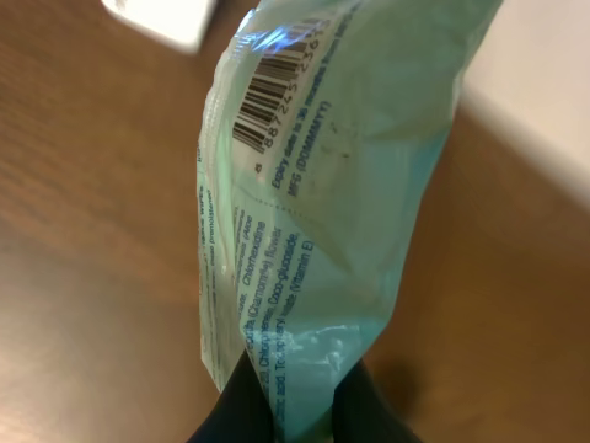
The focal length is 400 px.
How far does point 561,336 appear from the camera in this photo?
572 millimetres

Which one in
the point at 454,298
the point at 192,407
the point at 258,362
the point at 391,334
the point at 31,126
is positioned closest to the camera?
the point at 258,362

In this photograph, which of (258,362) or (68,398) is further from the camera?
(68,398)

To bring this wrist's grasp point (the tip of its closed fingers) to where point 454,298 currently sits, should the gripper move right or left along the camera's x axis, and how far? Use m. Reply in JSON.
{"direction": "right", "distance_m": 0.200}

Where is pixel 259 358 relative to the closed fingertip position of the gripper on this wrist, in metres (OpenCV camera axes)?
(-0.005, -0.012, -0.030)

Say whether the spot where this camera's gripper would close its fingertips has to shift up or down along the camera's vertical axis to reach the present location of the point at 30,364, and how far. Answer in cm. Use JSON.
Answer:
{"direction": "down", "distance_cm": 8.5}

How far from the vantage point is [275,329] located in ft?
0.21

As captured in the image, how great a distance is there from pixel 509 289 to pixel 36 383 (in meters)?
0.55

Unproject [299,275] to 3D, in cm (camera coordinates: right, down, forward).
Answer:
(0.1, 0.9, 6.6)

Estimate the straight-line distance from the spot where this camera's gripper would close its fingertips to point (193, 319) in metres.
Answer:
0.31

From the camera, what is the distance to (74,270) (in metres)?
0.34

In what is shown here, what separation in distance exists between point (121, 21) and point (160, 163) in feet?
0.44

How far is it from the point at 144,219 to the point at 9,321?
135 mm

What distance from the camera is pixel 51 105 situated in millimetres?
340

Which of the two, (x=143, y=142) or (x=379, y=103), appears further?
(x=143, y=142)

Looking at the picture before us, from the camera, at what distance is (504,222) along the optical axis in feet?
1.77

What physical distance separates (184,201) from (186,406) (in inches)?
7.63

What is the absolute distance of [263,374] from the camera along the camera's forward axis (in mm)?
65

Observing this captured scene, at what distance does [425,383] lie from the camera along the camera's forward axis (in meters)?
0.48

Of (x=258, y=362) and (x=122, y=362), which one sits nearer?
(x=258, y=362)

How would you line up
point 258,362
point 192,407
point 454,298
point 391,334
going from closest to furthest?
point 258,362, point 192,407, point 391,334, point 454,298

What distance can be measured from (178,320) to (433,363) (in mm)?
308

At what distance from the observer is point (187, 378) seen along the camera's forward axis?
375 mm

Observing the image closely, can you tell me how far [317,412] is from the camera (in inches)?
2.65

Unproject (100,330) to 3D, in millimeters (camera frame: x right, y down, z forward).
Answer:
(-172, 96, 349)

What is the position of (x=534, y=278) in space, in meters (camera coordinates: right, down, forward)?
(0.334, 0.080, 0.556)

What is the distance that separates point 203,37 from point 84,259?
239 mm
